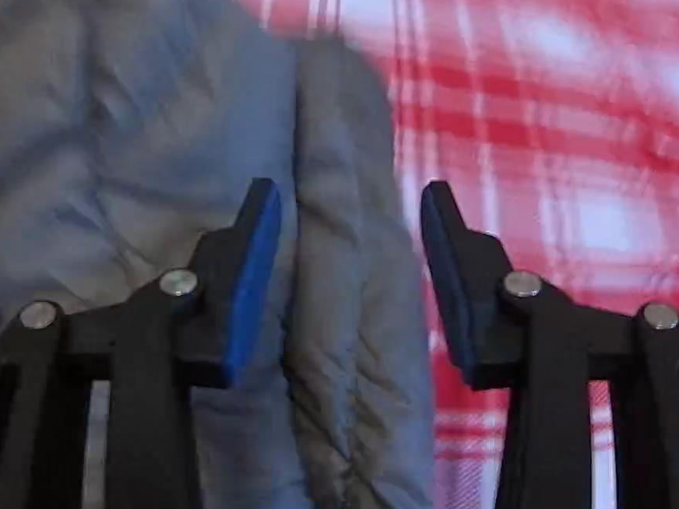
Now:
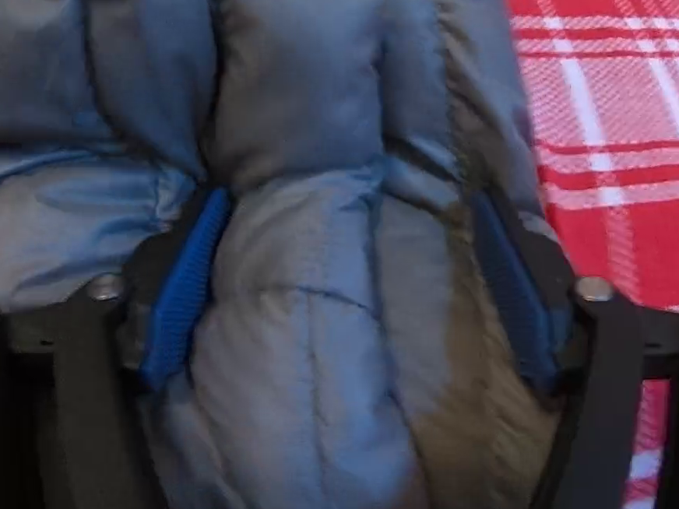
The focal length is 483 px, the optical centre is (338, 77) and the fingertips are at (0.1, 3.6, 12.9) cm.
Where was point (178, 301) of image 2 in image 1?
[252, 294]
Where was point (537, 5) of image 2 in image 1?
[476, 131]
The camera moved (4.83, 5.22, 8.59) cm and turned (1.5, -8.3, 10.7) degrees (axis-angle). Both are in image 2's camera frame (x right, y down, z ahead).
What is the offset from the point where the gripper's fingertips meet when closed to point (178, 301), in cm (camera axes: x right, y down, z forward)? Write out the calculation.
Match in image 1: (252, 294)
Lens distortion: too large to triangulate
Estimated depth: about 8.1 cm
Right of the camera: about -3.0 cm
Down from the camera: about 4.3 cm
Offset = (right, down, depth) - fingertips = (-3.0, 4.3, 8.1) - (0.1, 3.6, 12.9) = (-3.1, 0.7, -4.8) cm
Between the fingers? maybe
